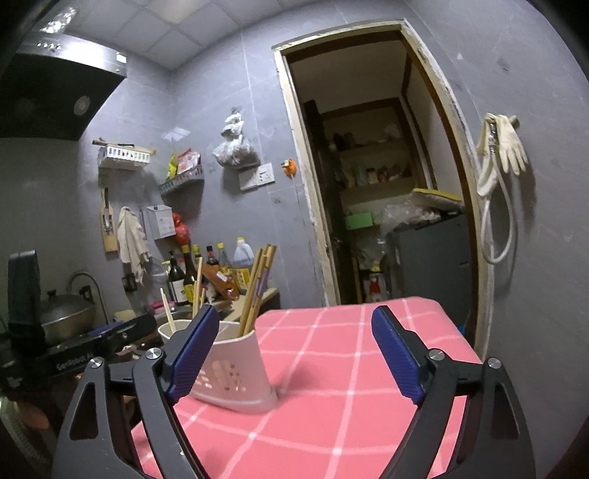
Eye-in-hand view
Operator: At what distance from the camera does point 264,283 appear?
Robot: Around 28.3 cm
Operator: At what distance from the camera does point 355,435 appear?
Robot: Around 18.6 cm
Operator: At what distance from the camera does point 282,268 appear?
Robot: Around 99.5 cm
